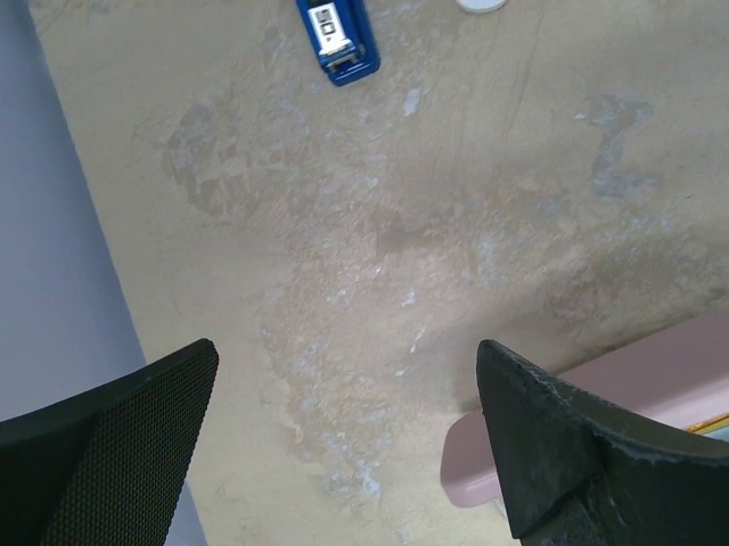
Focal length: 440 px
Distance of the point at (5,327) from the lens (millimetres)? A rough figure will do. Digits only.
278
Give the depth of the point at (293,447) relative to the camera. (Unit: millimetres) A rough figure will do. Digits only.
325
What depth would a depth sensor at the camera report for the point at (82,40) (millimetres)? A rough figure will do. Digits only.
309
